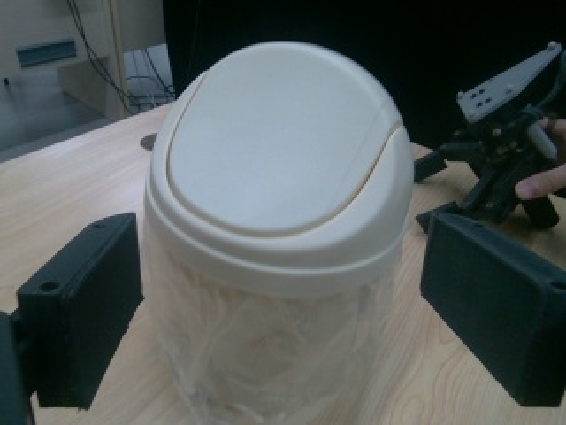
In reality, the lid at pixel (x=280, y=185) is 115 mm wide.
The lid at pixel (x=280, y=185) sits 156 mm from the camera.
